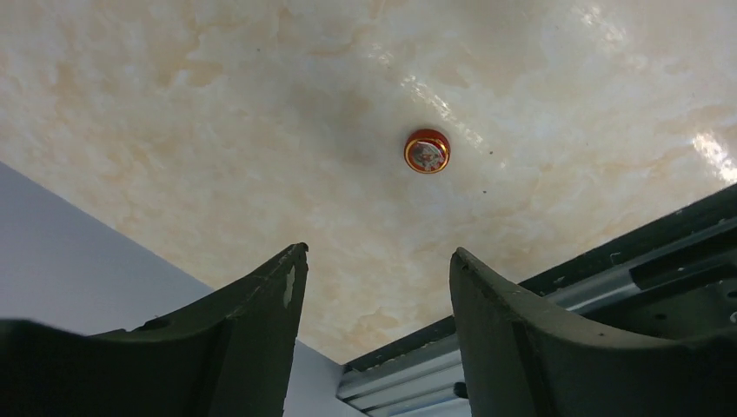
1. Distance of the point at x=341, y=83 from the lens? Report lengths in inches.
8.0 inches
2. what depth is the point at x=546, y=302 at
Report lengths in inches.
3.6 inches
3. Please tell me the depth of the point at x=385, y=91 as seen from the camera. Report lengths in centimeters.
20.0 centimeters
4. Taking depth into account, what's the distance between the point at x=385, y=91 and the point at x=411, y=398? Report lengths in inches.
14.0 inches
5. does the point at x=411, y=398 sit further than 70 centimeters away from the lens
Nope
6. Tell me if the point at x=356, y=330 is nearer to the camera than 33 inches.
Yep
